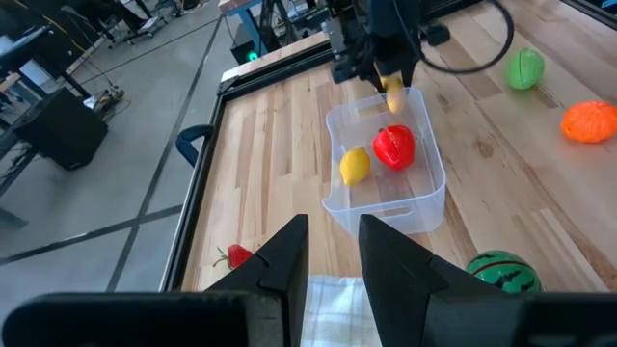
Planning a pinch grasp: is the lemon at (357, 160) narrower than the 8 centimetres finger gap?
yep
Depth reading at the glossy red fruit at (392, 143) in centimeters?
44.3 centimetres
How wide does the hand have to open to take the glossy red fruit at (392, 143) in centimeters?
5.8 centimetres
depth of the lemon at (357, 160)
Give it in centimeters.
47.0 centimetres
